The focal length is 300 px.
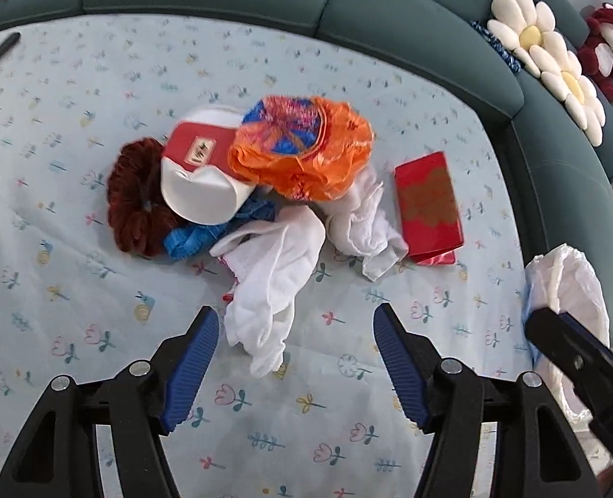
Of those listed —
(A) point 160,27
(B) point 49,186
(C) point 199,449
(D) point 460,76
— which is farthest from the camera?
(D) point 460,76

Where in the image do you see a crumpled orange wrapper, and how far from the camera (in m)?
(303,144), 0.197 m

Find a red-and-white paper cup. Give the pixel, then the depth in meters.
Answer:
(202, 173), 0.160 meters

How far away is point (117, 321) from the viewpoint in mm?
163

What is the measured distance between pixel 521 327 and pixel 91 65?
0.571m

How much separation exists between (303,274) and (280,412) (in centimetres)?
9.4

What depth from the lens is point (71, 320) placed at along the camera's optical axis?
0.498ft

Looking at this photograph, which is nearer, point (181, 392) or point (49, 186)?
point (181, 392)

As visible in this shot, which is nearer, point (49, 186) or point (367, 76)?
point (49, 186)

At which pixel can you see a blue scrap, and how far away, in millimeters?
(197,238), 183 millimeters

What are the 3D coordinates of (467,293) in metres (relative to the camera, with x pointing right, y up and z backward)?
(0.152, -0.044, -0.251)

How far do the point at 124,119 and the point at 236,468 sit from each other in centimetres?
29.7

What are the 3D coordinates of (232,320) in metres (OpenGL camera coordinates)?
(-0.043, -0.043, -0.168)

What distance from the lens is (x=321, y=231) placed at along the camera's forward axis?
0.193m

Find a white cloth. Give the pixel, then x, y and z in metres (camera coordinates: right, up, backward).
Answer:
(274, 284), at (-0.019, -0.021, -0.174)

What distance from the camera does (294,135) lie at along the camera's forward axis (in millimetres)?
198

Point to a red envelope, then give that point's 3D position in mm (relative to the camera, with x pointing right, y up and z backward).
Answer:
(431,205), at (105, 36, -232)

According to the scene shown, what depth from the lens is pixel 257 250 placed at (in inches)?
7.09

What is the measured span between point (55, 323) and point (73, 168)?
0.130 meters

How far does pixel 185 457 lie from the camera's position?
145mm

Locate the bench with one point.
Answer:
(29, 255)

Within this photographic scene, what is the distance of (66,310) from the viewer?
15.3cm

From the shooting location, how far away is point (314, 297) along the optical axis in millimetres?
210
